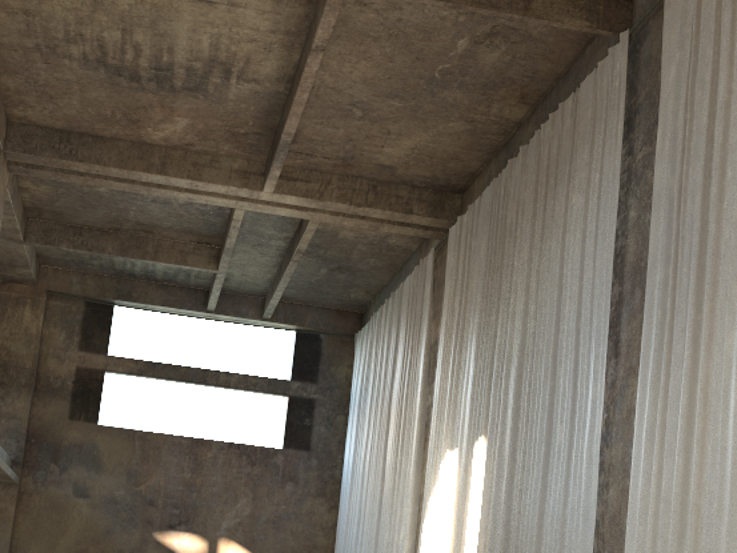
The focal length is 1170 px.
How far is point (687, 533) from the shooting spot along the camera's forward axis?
34.8 ft

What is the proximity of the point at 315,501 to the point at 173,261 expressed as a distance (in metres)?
7.45

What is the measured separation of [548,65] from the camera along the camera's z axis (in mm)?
16852

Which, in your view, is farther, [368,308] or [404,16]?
[368,308]

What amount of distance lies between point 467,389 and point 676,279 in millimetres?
7206

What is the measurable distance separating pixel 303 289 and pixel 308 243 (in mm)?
5426

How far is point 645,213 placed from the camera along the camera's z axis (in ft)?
43.5

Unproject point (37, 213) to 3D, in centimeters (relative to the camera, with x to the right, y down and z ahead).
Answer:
(-710, -134, 2514)

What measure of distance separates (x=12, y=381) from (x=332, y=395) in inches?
316

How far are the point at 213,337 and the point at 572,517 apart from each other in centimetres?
4639

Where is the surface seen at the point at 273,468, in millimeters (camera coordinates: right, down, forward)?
(-2380, 4834, 29195)

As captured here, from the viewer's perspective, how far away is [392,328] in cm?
2533

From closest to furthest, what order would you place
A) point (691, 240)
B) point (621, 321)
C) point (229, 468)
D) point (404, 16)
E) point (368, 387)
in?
point (691, 240) → point (621, 321) → point (404, 16) → point (368, 387) → point (229, 468)

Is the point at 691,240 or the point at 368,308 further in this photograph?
the point at 368,308

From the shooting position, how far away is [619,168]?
13.9m

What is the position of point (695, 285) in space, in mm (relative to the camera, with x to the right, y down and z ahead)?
(3037, 110, 11245)

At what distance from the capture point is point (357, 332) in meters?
30.2

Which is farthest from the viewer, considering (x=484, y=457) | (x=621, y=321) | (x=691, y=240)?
(x=484, y=457)

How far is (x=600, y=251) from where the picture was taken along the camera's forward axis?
1387 cm

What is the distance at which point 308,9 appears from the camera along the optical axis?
1594 cm

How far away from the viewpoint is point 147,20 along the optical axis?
1658 cm

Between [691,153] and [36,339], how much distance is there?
2023 centimetres

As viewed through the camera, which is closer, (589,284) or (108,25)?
(589,284)
